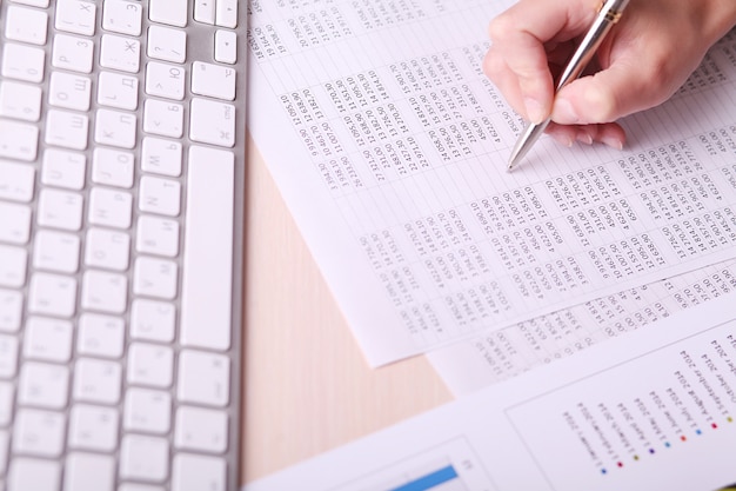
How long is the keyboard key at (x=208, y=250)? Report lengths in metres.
0.090 m.
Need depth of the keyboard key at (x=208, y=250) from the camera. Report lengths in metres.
Estimated at 0.542 m.
